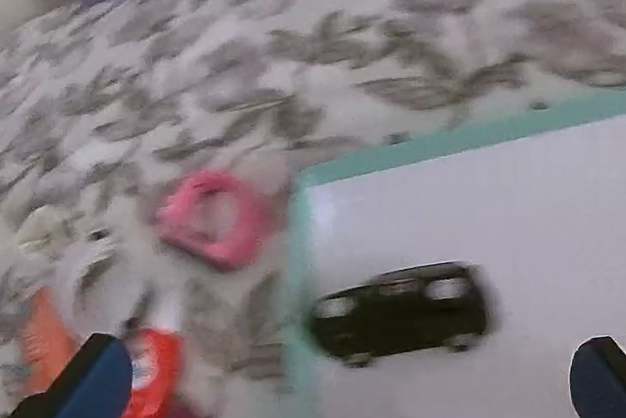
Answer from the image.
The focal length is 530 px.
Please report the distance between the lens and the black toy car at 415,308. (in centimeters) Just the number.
19.7

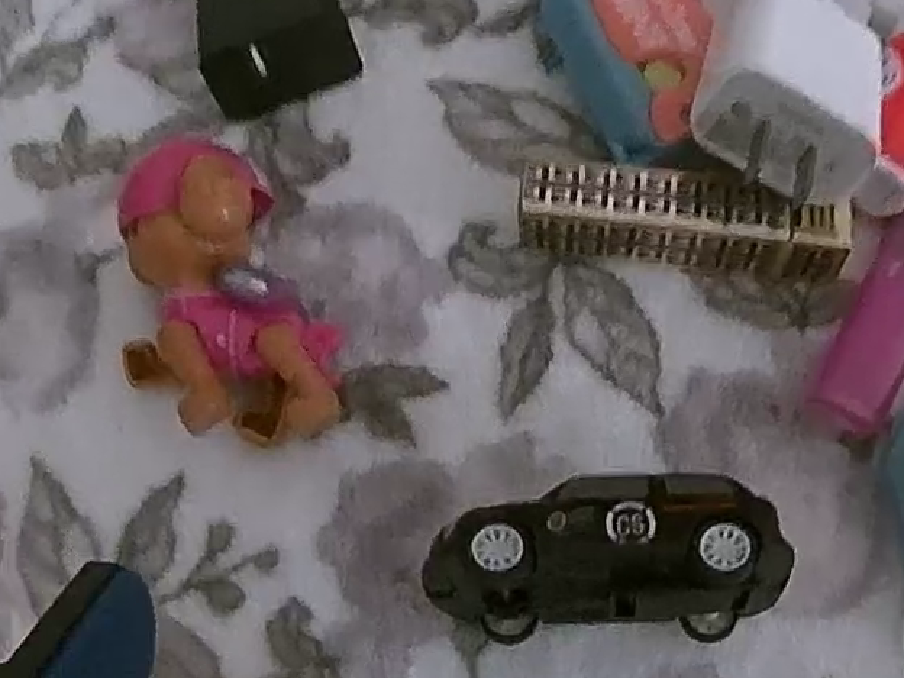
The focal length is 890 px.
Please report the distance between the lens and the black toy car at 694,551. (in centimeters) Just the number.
16.4

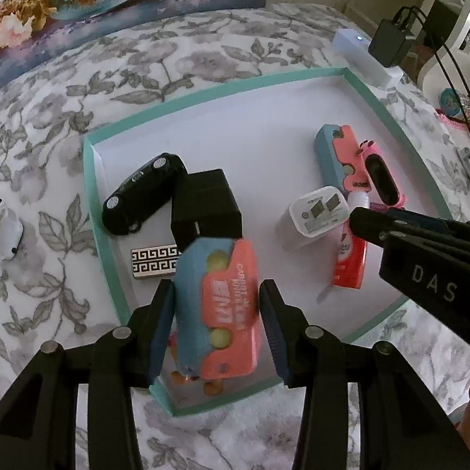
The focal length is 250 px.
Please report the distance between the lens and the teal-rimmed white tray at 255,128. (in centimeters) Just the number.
21.6

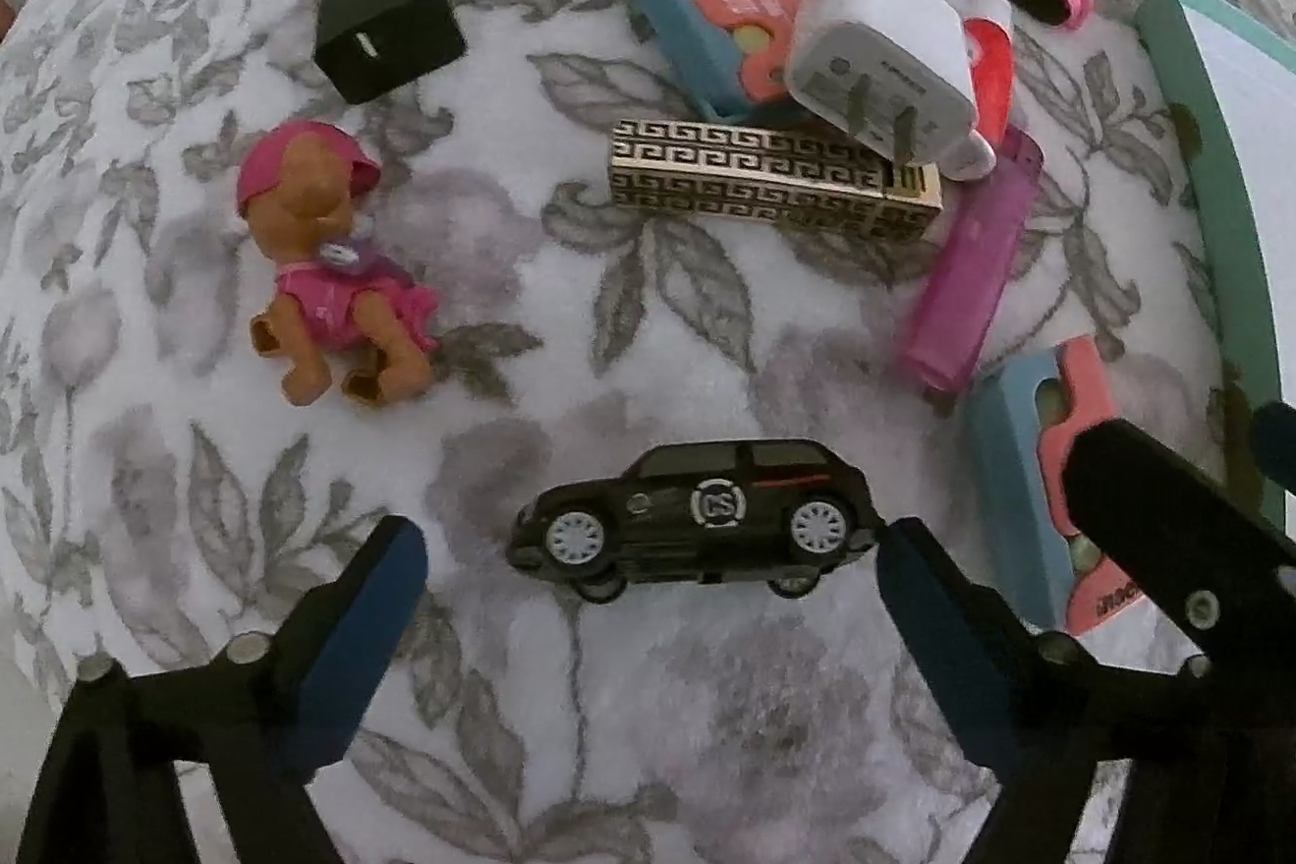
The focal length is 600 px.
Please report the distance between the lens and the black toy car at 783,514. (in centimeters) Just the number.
10.5

